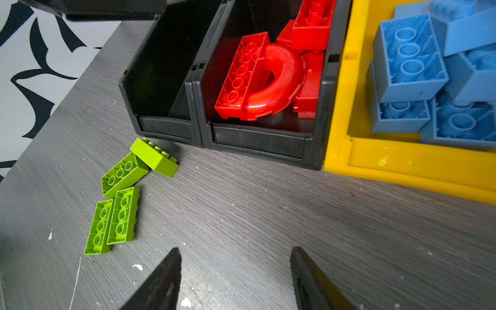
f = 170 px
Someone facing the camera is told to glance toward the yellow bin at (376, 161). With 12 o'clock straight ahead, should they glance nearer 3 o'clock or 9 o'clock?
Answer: 9 o'clock
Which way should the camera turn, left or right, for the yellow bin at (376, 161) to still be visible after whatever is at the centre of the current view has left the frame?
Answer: right
